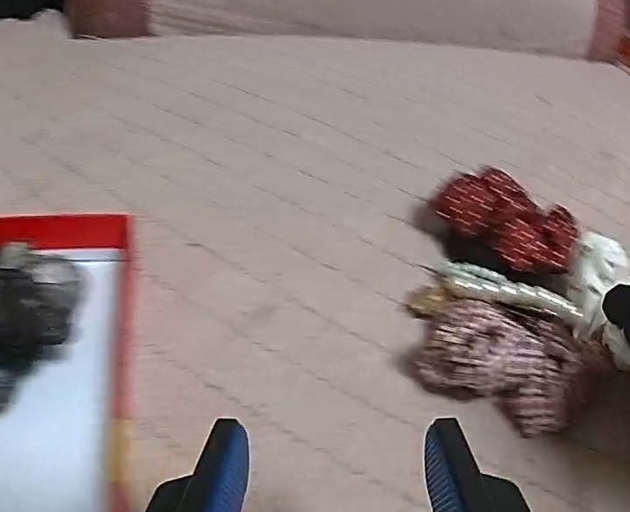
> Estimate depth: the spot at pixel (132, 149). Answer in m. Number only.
0.365
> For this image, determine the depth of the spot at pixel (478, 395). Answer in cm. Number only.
24.0
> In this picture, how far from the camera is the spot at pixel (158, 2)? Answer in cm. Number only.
56.0
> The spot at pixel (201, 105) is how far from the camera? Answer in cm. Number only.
42.6
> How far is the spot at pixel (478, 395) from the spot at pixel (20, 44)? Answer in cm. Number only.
56.7
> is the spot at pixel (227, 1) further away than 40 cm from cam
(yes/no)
yes
